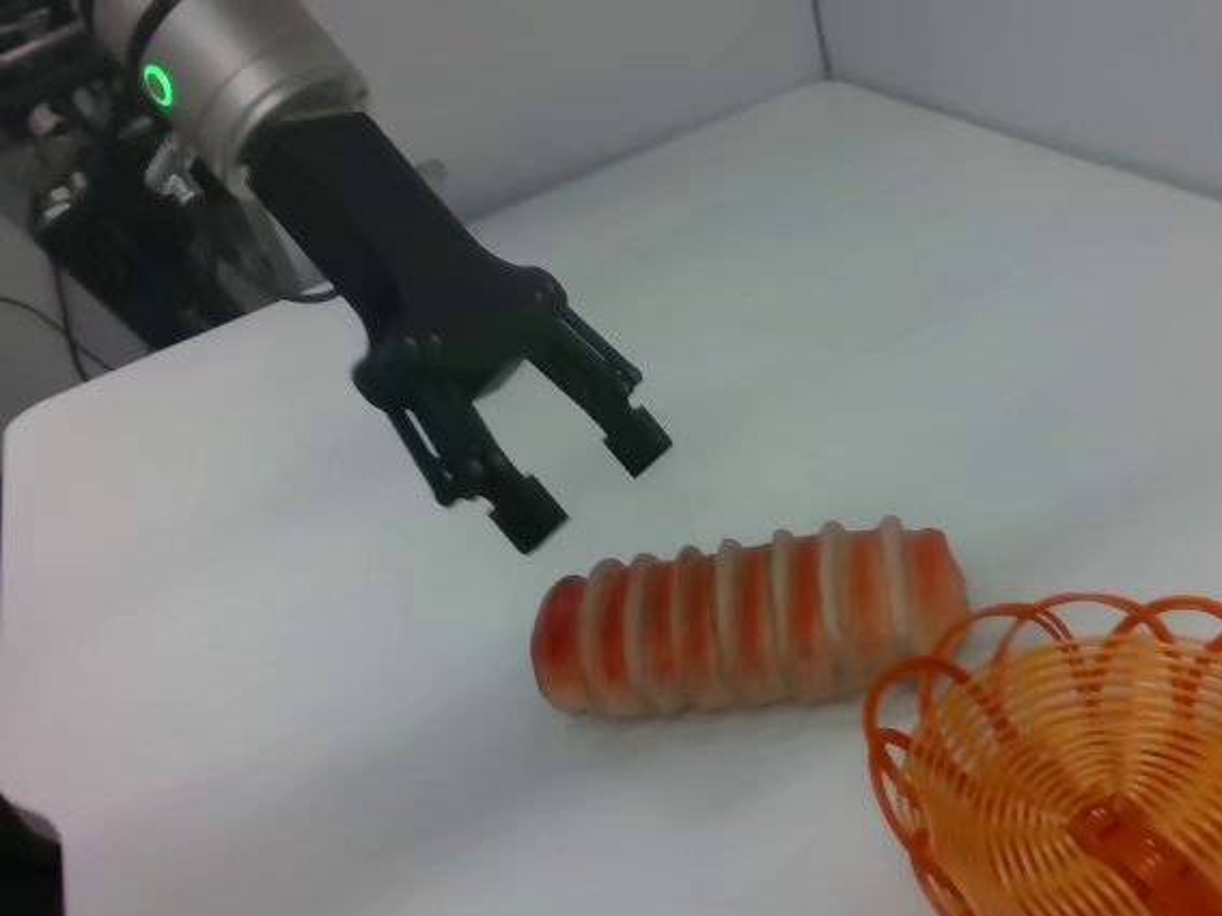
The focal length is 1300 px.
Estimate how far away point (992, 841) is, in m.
0.381
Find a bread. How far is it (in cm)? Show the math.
Location: (755, 615)
Edges: (533, 661), (965, 589)
Size in the image = √((965 - 533)² + (661 - 589)²) = 438 px
True size ≈ 15.7 cm
Depth = focal length × true size / size in the image = 1300 × 15.7 / 438 = 46.6 cm
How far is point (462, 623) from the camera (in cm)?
57.2
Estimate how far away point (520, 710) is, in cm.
51.6
